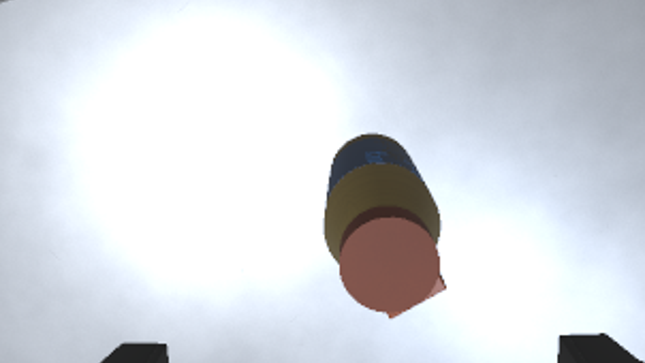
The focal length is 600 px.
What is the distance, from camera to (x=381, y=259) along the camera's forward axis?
177 mm

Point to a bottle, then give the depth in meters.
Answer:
(383,235), 0.176 meters

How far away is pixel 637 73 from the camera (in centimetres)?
28.4

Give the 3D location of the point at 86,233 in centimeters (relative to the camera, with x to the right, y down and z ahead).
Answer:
(-12.0, 2.7, 31.4)

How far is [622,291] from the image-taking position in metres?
0.309

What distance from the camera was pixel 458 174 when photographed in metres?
0.299

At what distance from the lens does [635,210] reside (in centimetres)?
29.9

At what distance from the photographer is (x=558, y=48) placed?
11.14 inches

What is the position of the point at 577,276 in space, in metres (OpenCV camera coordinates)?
(0.133, 0.049, 0.308)

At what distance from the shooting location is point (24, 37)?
293mm

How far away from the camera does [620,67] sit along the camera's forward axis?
284mm
